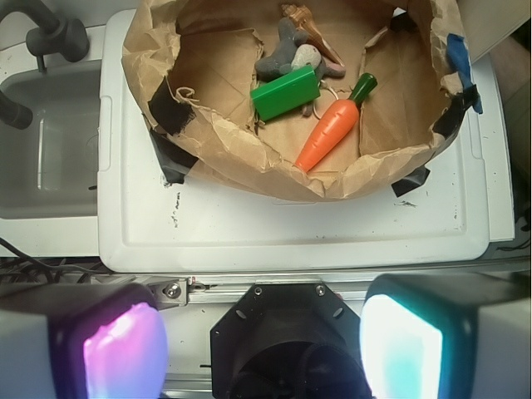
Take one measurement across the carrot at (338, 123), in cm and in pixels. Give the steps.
Actual span ≈ 2.9 cm
Endpoints: (325, 113), (348, 131)
Span in pixels = sqrt((348 - 325)^2 + (131 - 113)^2) = 29 px
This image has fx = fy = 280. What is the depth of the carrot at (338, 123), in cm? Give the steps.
Distance from the camera = focal length * actual span / span in pixels = 280 * 2.9 / 29 = 28.0 cm
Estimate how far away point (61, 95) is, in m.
0.343
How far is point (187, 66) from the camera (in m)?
0.289
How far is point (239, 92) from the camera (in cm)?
28.4
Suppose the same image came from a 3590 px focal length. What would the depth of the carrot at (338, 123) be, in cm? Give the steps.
Distance from the camera = focal length * actual span / span in pixels = 3590 * 2.9 / 29 = 359.0 cm
